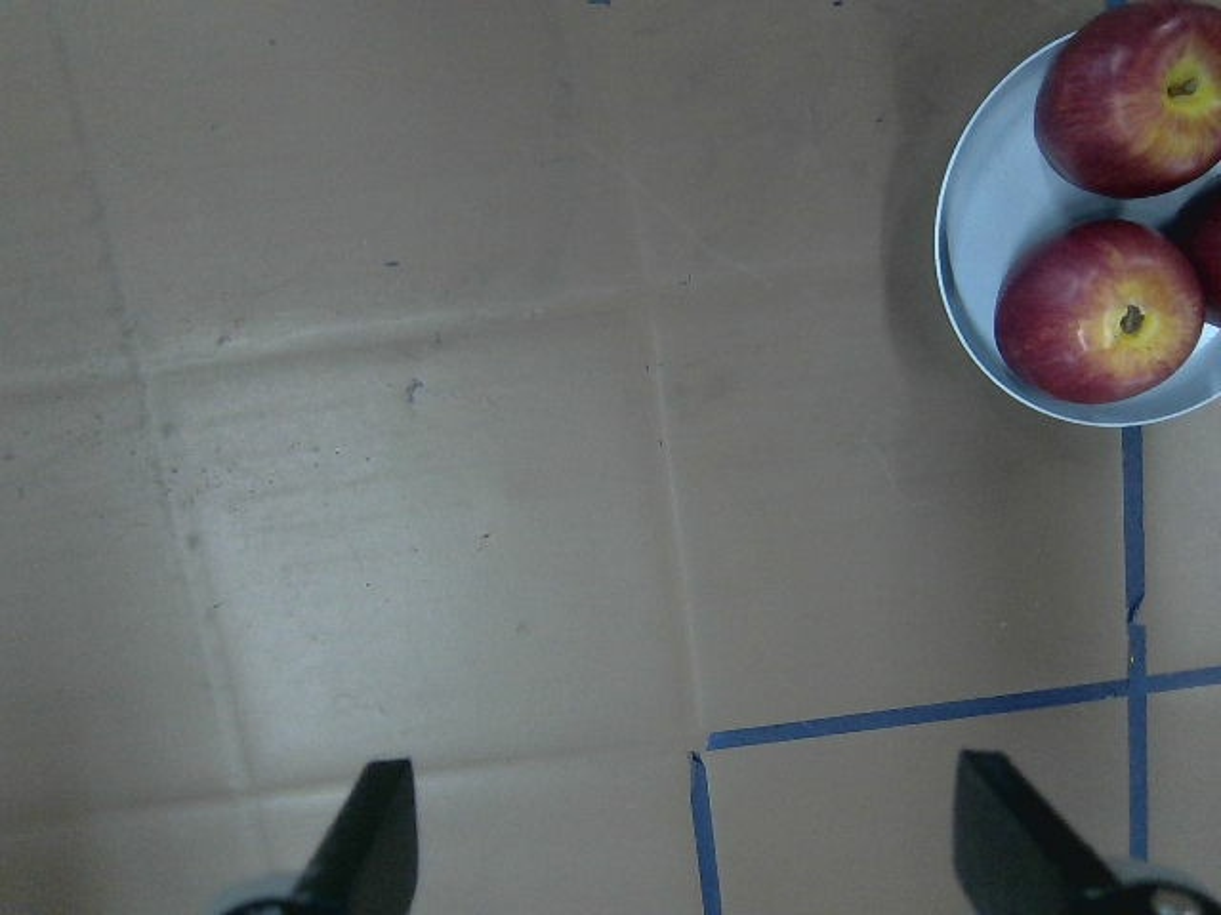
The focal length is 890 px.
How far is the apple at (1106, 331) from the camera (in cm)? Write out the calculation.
Physical size ≈ 7.5 cm
Edge pixels: (1059, 235), (1138, 394)
Size in the image = √((1138 - 1059)² + (394 - 235)²) = 178 px
Depth = focal length · physical size / size in the image = 890 · 7.5 / 178 = 37.5 cm
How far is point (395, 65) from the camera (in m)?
0.410
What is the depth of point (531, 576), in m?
0.455
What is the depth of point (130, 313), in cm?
43.0
